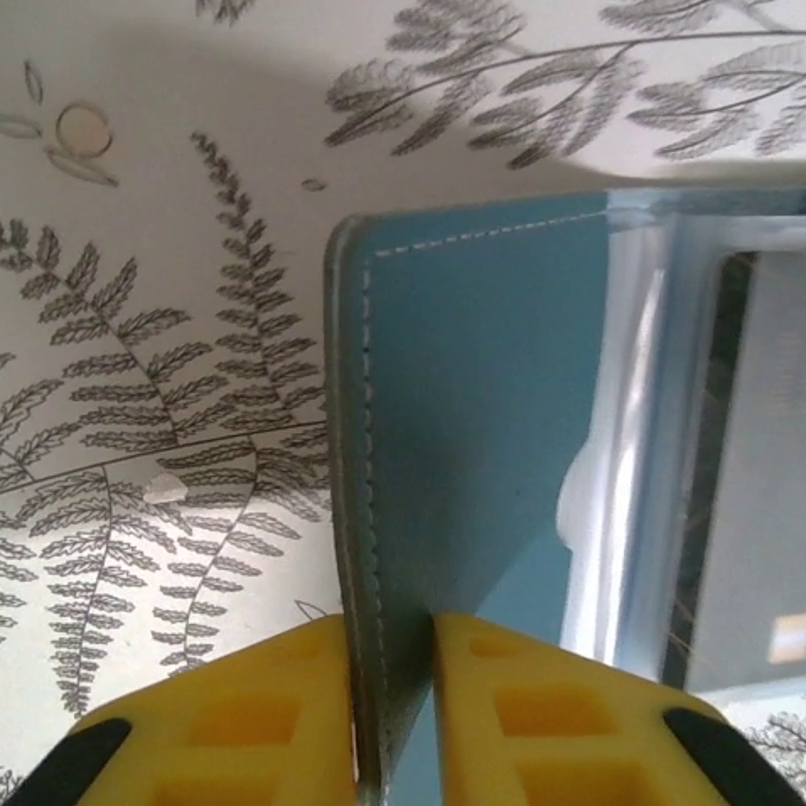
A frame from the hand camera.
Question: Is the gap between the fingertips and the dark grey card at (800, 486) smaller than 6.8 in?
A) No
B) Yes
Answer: B

